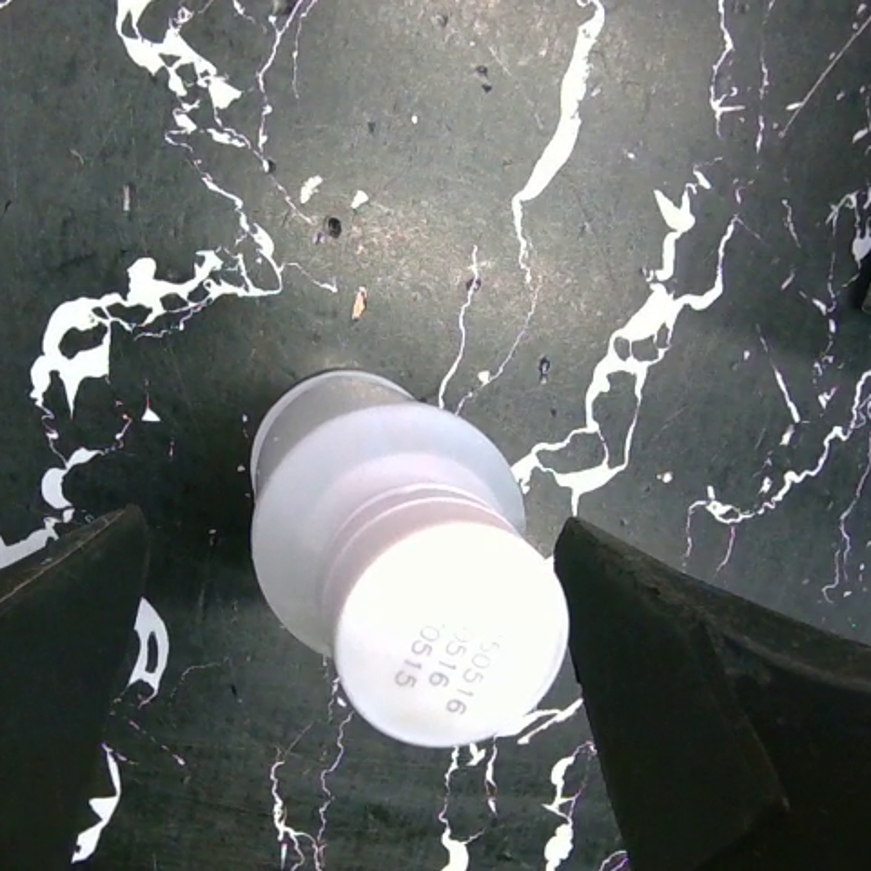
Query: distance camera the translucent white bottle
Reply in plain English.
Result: The distance between the camera and the translucent white bottle comes out to 3.1 inches.
